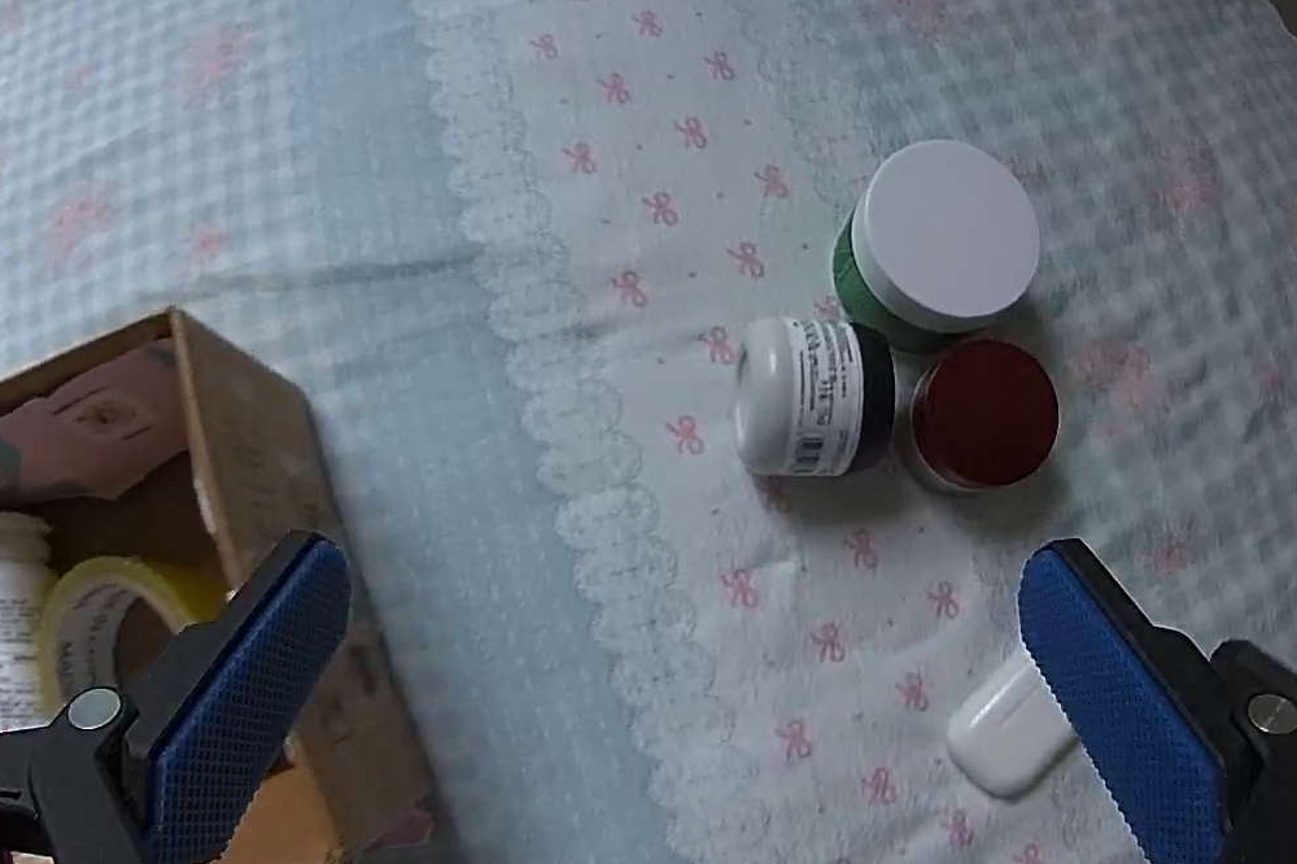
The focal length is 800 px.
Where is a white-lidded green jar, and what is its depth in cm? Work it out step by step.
Pixel: (947, 243)
Opposite edges: (867, 182), (1025, 292)
Apparent size = sqrt((1025 - 867)^2 + (292 - 182)^2) = 193 px
True size: about 6.9 cm
Depth = focal length * true size / apparent size = 800 * 6.9 / 193 = 28.6 cm
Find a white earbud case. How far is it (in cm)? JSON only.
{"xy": [1007, 728], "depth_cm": 25.1}
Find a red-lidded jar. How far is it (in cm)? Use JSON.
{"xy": [986, 415], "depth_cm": 26.7}
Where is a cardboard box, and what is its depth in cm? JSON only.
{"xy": [258, 430], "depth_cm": 23.3}
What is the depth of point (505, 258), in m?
0.314
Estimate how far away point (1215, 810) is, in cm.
5.4
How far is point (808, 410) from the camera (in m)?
0.254
